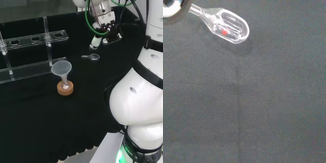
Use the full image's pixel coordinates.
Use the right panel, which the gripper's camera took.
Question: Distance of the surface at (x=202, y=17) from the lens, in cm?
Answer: Its depth is about 28.9 cm.

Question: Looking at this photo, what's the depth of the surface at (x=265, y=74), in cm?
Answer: I'd say 29.3 cm.

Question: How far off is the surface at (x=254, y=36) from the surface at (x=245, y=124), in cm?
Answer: roughly 13.7 cm

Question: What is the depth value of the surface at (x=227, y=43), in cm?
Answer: About 29.8 cm.

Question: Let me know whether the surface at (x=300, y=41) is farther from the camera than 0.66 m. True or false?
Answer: False

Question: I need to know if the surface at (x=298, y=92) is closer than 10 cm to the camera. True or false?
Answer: False

